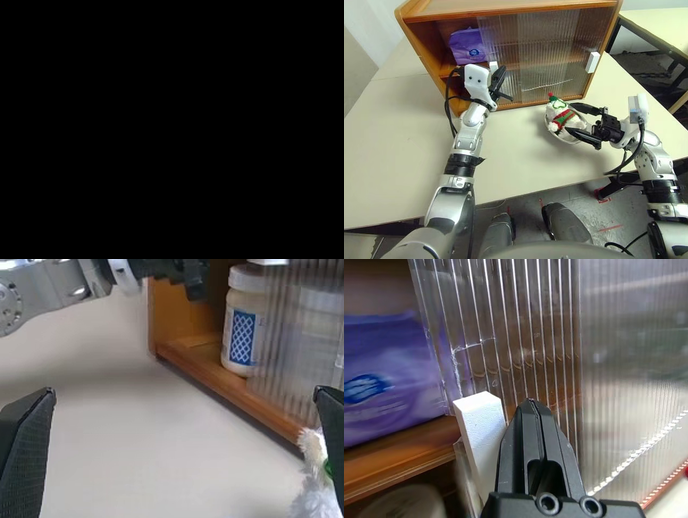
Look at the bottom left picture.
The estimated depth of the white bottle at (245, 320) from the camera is 35.7 cm.
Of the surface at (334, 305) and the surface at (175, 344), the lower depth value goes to the surface at (334, 305).
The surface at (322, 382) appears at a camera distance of 30.4 cm.
